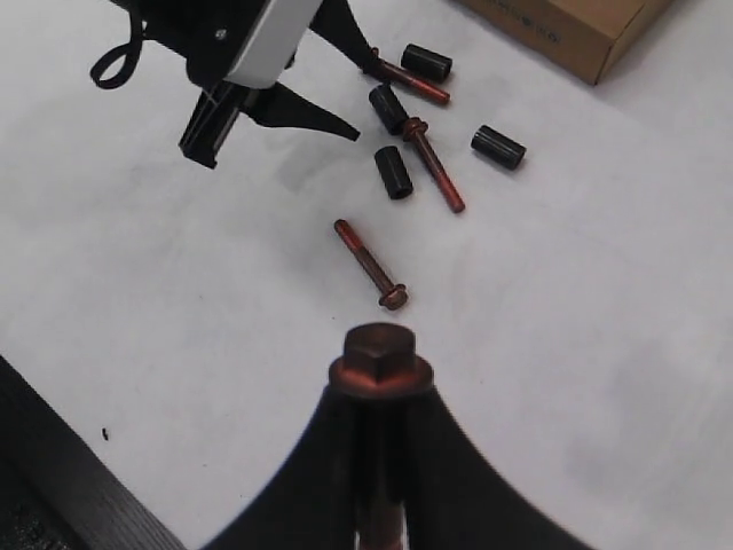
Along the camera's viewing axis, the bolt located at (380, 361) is 95 millimetres out.
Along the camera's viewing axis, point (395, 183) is 379 millimetres out.
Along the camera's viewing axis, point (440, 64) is 402 millimetres out.
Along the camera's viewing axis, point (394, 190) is 380 millimetres out.
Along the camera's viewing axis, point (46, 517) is 353 millimetres out.
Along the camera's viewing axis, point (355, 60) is 332 millimetres out.
